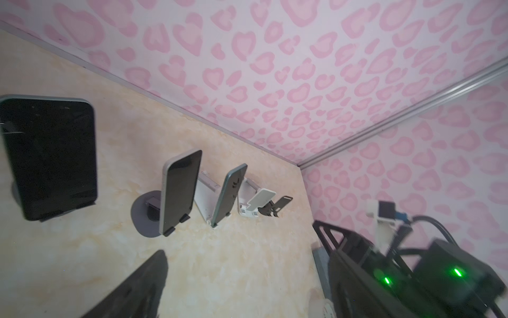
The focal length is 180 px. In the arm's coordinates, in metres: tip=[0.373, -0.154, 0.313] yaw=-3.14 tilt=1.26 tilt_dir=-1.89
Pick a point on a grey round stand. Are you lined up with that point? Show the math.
Grey round stand: at (147, 226)
Going straight down, the gripper lands at: (107, 288)
Offset right in the picture ≈ 0.025 m
Offset up in the picture ≈ 0.092 m
Picture right, in the arm's axes = (cos(yaw), sin(yaw)) = (cos(-3.14), sin(-3.14)) = (-1.000, -0.002)
Picture up, in the arm's axes = (-sin(yaw), cos(yaw)) = (0.002, -1.000)
Move = offset right · picture right + offset up · picture up = 0.025 · (-1.000, -0.002) + 0.092 · (0.002, -1.000) = (-0.025, -0.092) m
New position = tip + move = (0.373, -0.154) + (-0.025, -0.092) = (0.348, -0.246) m
Length of the move = √((-0.025)² + (-0.092)²) = 0.095 m
Lined up (within 0.02 m)? 0.095 ≥ 0.02, so no
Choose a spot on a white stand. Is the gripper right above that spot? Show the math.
White stand: at (254, 197)
Going straight down, the gripper lands at: (107, 288)
Offset right in the picture ≈ 0.245 m
Offset up in the picture ≈ 0.199 m
Picture right, in the arm's axes = (cos(yaw), sin(yaw)) = (cos(-3.14), sin(-3.14)) = (-1.000, -0.002)
Picture up, in the arm's axes = (-sin(yaw), cos(yaw)) = (0.002, -1.000)
Move = offset right · picture right + offset up · picture up = 0.245 · (-1.000, -0.002) + 0.199 · (0.002, -1.000) = (-0.245, -0.199) m
New position = tip + move = (0.373, -0.154) + (-0.245, -0.199) = (0.128, -0.353) m
Length of the move = √((-0.245)² + (-0.199)²) = 0.316 m
Lined up (within 0.02 m)? 0.316 ≥ 0.02, so no
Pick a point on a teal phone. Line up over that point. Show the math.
Teal phone: at (235, 176)
Going straight down, the gripper lands at: (107, 288)
Offset right in the picture ≈ 0.124 m
Offset up in the picture ≈ 0.180 m
Picture right, in the arm's axes = (cos(yaw), sin(yaw)) = (cos(-3.14), sin(-3.14)) = (-1.000, -0.002)
Picture up, in the arm's axes = (-sin(yaw), cos(yaw)) = (0.002, -1.000)
Move = offset right · picture right + offset up · picture up = 0.124 · (-1.000, -0.002) + 0.180 · (0.002, -1.000) = (-0.124, -0.180) m
New position = tip + move = (0.373, -0.154) + (-0.124, -0.180) = (0.249, -0.334) m
Length of the move = √((-0.124)² + (-0.180)²) = 0.219 m
Lined up before the move (within 0.02 m)? 0.219 ≥ 0.02, so no
